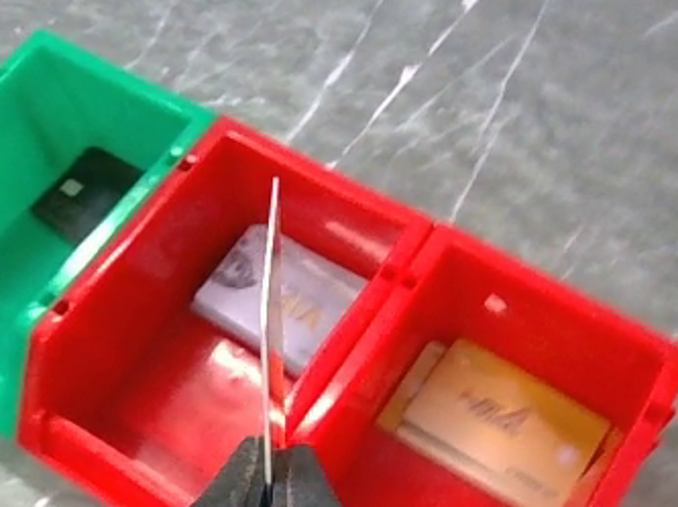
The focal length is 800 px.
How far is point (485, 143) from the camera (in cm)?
46.7
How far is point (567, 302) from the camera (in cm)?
33.2
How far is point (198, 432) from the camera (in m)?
0.402
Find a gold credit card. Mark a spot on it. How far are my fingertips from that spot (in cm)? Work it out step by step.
Where the fingertips would meet: pixel (291, 451), depth ~ 14.9 cm
Gold credit card: pixel (467, 408), depth ~ 39.1 cm
Ahead = object depth - fingertip depth = 39.1 - 14.9 = 24.2 cm
Right of the fingertips ~ 8.1 cm
Down from the fingertips ~ 0.6 cm
Straight-line distance = sqrt(ahead**2 + right**2 + down**2) = sqrt(24.2**2 + 8.1**2 + 0.6**2) = 25.5 cm
